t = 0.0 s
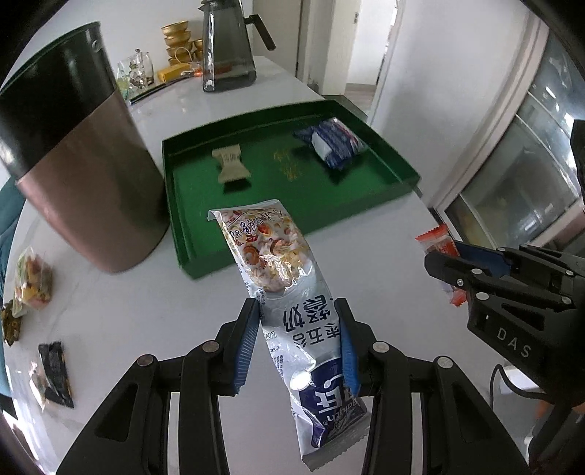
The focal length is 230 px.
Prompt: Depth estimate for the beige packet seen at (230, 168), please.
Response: Approximately 9.9 inches

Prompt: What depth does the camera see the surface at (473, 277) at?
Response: Approximately 3.6 inches

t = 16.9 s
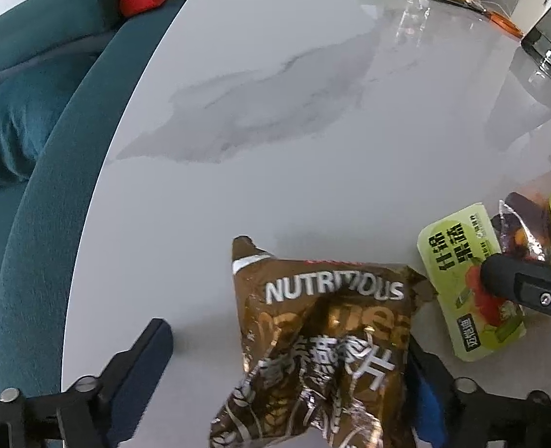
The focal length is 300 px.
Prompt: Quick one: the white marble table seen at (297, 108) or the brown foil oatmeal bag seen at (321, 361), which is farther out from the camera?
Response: The white marble table

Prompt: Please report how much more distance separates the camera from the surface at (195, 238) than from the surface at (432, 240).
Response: Approximately 0.8 inches

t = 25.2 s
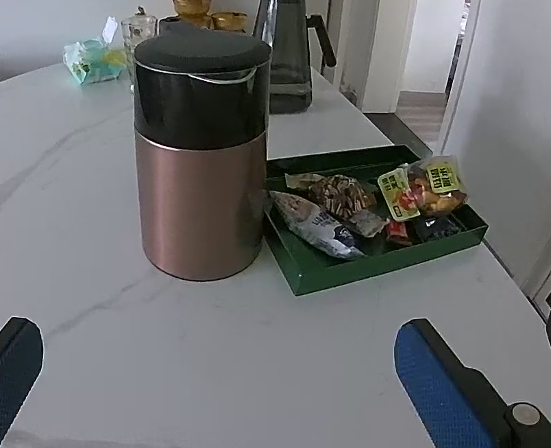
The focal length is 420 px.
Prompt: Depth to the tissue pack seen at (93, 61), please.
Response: Approximately 31.8 inches

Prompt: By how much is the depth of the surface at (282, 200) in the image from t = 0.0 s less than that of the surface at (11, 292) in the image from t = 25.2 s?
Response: 5.6 inches

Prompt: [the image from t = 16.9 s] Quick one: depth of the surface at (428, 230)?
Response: Approximately 4.6 inches

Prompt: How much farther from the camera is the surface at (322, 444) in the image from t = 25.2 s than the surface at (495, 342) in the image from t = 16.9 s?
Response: 9.3 inches

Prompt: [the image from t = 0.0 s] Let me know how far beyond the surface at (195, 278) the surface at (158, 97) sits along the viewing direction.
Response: Approximately 8.5 inches

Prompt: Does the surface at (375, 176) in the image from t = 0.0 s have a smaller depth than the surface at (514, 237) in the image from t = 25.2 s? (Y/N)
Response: Y

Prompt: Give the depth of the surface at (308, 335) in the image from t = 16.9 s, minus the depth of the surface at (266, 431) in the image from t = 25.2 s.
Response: -9.8 inches

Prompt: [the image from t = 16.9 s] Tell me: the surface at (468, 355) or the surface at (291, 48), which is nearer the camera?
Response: The surface at (468, 355)

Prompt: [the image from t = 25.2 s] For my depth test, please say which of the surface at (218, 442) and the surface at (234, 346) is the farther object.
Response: The surface at (234, 346)

